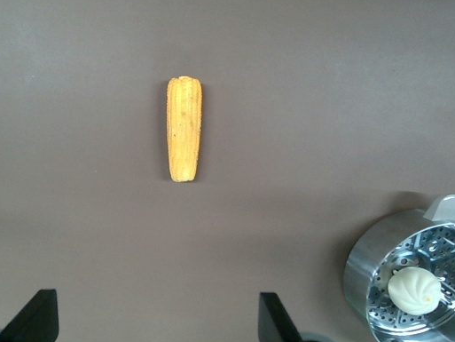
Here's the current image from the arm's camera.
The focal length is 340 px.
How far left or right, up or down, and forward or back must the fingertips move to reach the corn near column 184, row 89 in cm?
right 1.5, up 14.3 and forward 34.6
